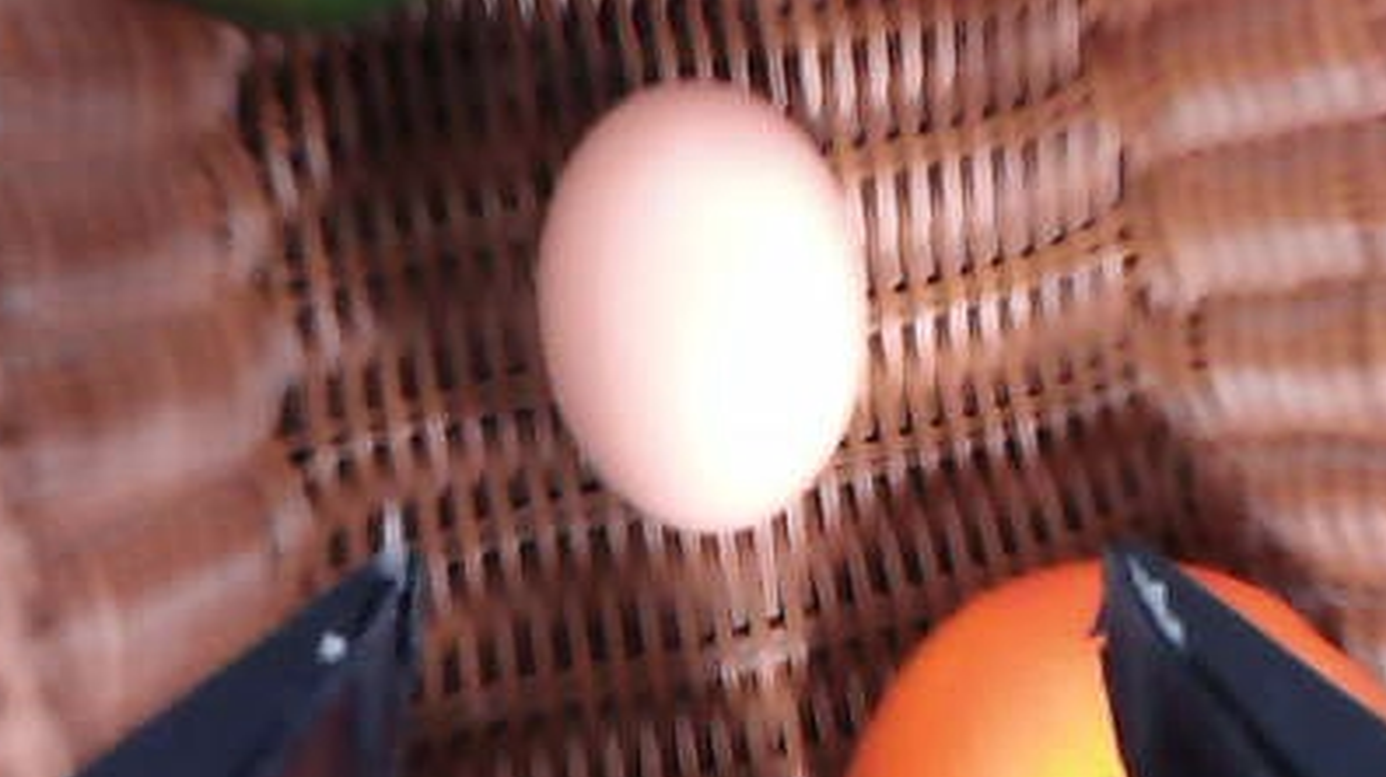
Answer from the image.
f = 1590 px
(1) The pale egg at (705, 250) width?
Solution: Edge to edge, the pale egg at (705, 250) spans 1.7 inches.
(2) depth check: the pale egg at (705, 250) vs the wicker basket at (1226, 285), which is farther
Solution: Between the pale egg at (705, 250) and the wicker basket at (1226, 285), the greater distance from the camera belongs to the wicker basket.
